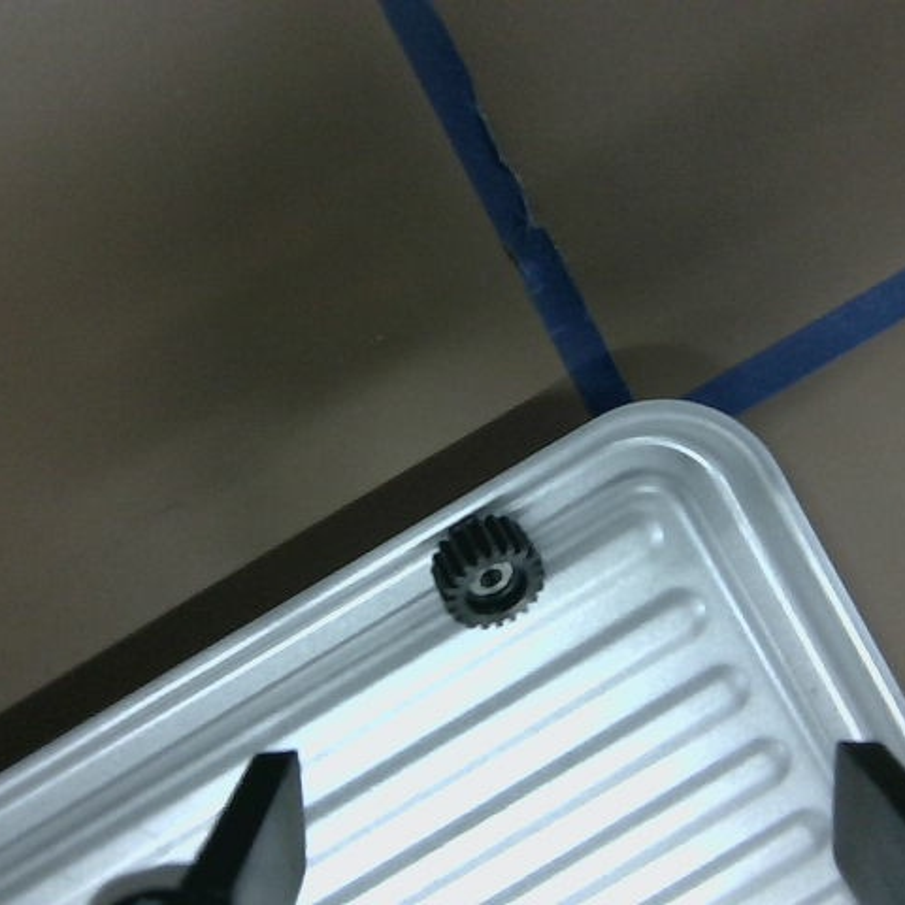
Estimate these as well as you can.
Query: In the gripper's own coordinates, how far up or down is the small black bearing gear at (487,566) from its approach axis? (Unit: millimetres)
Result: up: 33
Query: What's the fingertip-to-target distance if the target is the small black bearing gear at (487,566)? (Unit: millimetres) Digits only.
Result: 40
